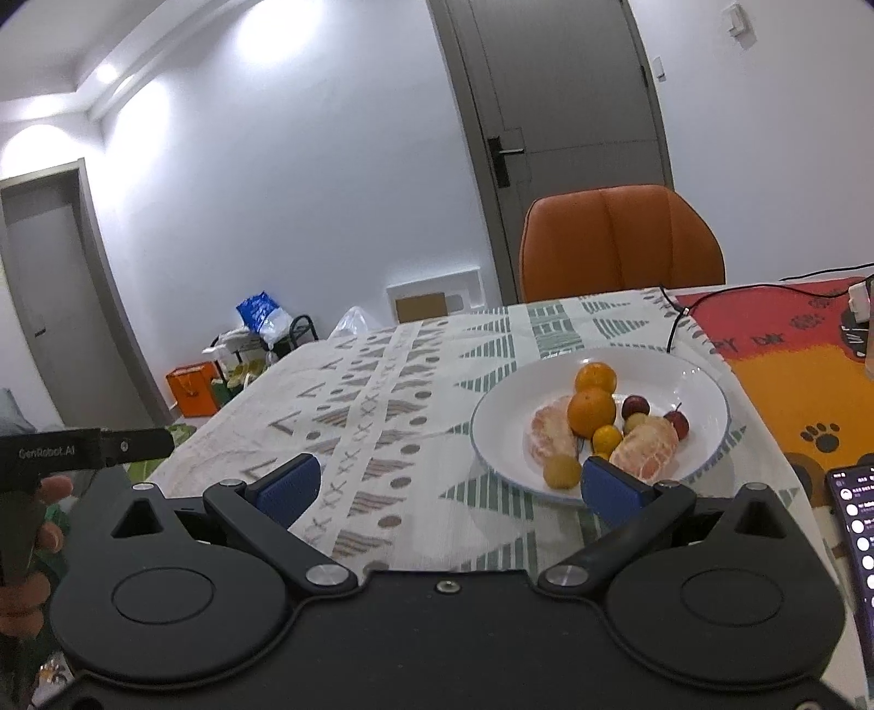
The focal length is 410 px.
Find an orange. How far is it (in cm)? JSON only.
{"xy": [593, 408], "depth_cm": 30.7}
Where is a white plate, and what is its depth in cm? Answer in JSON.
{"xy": [669, 380], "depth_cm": 32.7}
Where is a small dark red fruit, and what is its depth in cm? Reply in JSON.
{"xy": [635, 405], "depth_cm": 31.4}
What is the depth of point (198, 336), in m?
2.311
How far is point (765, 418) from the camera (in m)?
0.282
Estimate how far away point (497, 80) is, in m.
1.472
